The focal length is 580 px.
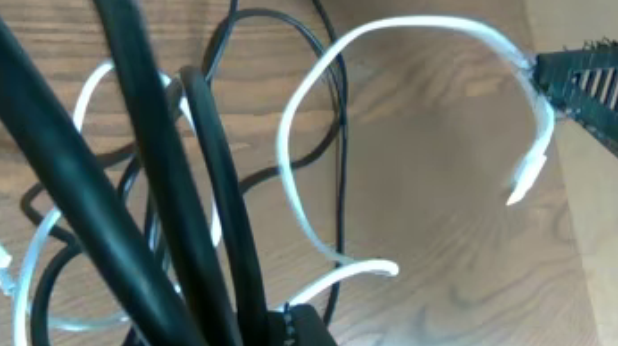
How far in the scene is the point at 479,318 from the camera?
2.131 ft

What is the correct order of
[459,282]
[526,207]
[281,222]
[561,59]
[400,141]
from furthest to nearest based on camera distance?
[526,207] → [459,282] → [400,141] → [281,222] → [561,59]

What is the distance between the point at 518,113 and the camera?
0.820 metres

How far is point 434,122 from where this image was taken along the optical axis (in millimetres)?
630

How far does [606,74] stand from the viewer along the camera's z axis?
10.92 inches

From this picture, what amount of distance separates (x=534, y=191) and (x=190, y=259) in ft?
2.674

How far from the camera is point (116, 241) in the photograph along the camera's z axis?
6.0 centimetres

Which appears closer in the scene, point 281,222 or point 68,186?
point 68,186

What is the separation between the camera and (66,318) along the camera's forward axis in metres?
0.297

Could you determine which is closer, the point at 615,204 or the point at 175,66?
the point at 175,66

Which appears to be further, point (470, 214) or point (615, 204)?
point (615, 204)

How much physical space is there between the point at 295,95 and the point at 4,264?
0.249m

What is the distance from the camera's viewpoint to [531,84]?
28.5 cm

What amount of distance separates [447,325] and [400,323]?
0.083m

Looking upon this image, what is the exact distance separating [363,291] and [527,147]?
0.438 metres

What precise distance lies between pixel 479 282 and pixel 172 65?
44.4 centimetres

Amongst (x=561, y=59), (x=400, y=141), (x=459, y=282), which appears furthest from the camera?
(x=459, y=282)

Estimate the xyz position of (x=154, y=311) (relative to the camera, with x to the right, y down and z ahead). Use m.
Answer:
(-0.017, 0.015, 0.062)

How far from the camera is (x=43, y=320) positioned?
285 millimetres

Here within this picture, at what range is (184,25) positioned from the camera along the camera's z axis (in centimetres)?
37.8

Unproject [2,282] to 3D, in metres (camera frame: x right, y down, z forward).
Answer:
(-0.146, 0.052, 0.267)

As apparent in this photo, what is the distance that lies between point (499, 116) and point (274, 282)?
463mm

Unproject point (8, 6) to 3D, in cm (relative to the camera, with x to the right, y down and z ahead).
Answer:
(-15.8, -8.8, 28.6)
